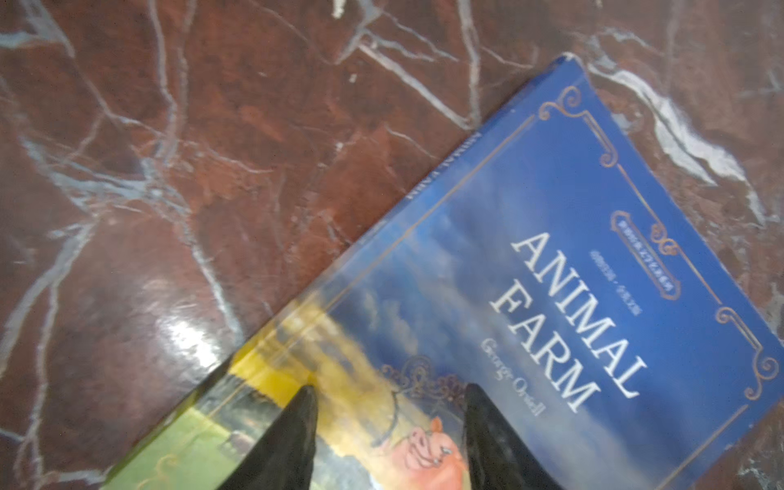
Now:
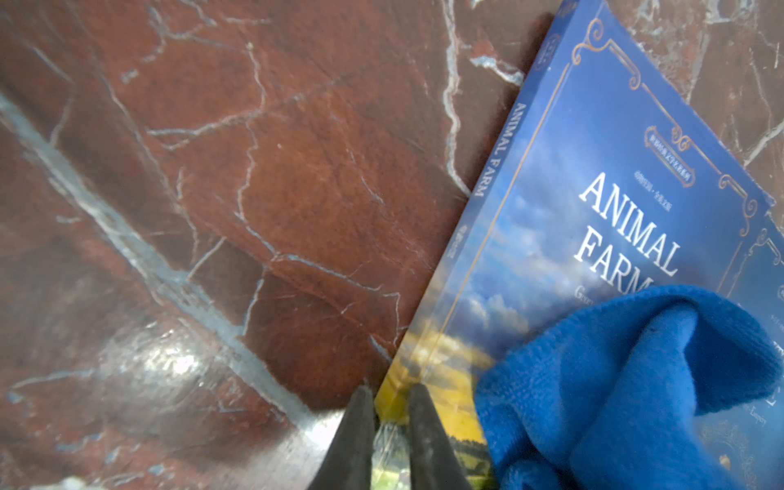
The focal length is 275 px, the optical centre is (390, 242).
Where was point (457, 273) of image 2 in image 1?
moved
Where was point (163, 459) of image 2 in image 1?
out of view
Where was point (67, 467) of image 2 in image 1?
out of view
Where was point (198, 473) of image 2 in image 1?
out of view
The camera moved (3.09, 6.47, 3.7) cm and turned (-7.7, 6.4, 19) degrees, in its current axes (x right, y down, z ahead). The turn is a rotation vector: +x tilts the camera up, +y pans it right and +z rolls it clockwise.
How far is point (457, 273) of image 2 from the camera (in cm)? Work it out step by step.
Match in image 1: it moved, so can't triangulate
Depth ≈ 9.6 cm
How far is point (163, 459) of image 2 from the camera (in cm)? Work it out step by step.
Match in image 1: out of view, so can't triangulate
Depth ≈ 8.1 cm
